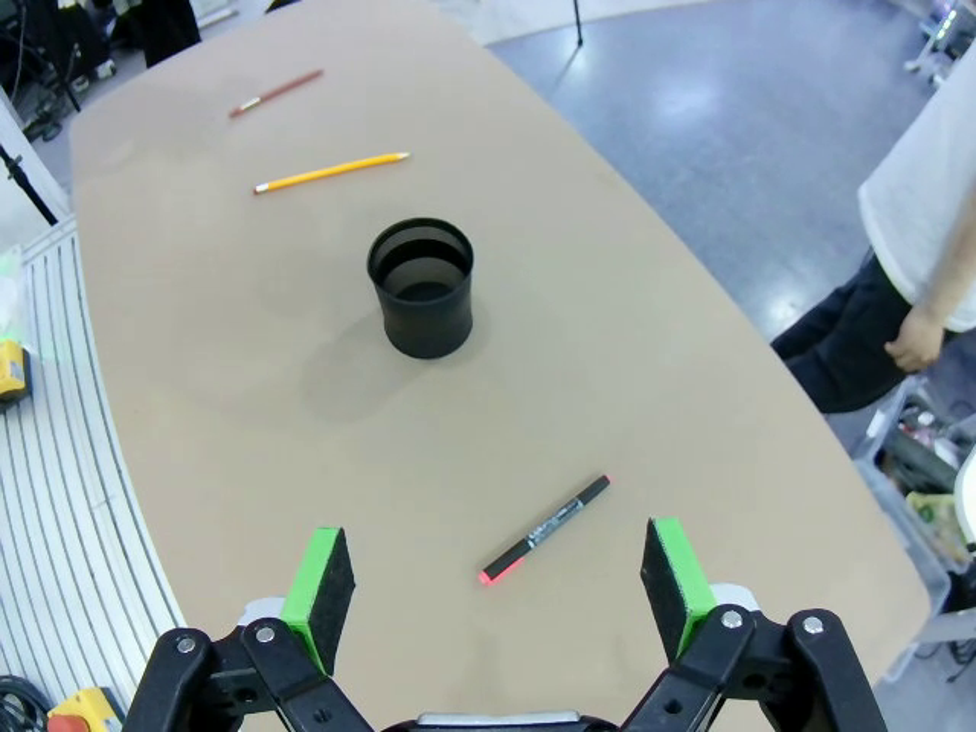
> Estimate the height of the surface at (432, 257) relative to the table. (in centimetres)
Approximately 5.6 cm.
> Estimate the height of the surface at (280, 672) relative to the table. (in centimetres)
Approximately 35.3 cm.
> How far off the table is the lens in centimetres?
Approximately 44.8 cm.
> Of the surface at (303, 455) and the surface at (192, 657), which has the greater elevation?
The surface at (192, 657).
